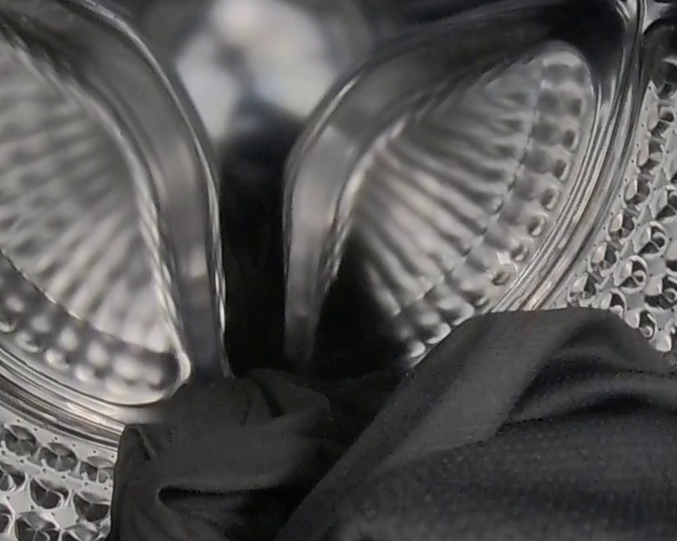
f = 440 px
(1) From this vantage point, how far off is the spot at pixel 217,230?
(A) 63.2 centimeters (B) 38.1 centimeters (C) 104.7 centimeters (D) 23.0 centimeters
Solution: (D) 23.0 centimeters
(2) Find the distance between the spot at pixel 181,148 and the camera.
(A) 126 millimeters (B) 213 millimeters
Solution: (B) 213 millimeters
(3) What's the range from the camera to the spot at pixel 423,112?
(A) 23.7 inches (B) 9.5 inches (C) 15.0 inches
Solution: (B) 9.5 inches
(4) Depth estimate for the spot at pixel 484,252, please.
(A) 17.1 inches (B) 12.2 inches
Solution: (B) 12.2 inches
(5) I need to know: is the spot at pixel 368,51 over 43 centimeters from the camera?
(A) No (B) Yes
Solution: (A) No
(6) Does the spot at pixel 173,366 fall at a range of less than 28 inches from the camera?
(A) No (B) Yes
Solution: (B) Yes
